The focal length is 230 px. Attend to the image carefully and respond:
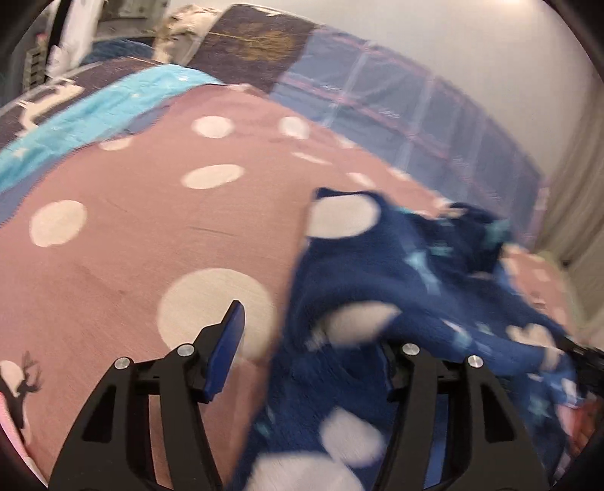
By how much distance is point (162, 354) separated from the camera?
95mm

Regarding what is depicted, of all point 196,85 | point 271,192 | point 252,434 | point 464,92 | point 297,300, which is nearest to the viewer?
point 252,434

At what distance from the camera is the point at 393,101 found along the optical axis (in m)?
0.72

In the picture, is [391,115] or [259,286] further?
[391,115]

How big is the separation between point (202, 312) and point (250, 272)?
1.77 inches

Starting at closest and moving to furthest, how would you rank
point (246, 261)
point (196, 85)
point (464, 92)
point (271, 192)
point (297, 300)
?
point (297, 300), point (246, 261), point (271, 192), point (196, 85), point (464, 92)

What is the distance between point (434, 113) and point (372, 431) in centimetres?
103.2

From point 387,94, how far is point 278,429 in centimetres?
99.2

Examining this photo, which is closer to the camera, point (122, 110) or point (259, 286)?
point (259, 286)

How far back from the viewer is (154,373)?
0.06 m

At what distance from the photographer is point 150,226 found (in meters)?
0.16

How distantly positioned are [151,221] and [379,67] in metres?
1.00

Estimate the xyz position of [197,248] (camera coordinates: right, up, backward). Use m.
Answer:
(-0.073, -0.002, -0.156)

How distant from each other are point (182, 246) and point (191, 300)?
0.05m

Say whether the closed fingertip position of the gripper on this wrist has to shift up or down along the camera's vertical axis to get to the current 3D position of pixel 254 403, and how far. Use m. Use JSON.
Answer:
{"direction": "down", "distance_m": 0.042}

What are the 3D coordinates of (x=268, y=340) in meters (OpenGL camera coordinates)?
(-0.017, -0.053, -0.122)

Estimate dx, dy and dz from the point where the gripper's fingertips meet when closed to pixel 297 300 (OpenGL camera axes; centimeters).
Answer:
(-0.1, 0.2, -0.7)

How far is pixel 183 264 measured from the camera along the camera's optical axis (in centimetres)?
14.2

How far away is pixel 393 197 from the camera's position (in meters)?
0.53

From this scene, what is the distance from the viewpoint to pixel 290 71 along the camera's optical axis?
2.352 feet

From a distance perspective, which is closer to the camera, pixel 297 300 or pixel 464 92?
pixel 297 300

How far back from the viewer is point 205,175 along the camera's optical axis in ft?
0.78

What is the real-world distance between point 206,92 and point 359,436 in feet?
1.79

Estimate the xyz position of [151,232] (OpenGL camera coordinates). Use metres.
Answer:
(-0.115, 0.011, -0.155)

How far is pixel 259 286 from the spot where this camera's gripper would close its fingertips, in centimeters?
3.2

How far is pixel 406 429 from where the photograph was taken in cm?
4.1

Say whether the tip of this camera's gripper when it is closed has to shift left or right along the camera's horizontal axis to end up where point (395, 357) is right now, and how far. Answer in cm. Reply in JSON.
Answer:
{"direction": "right", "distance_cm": 3.7}
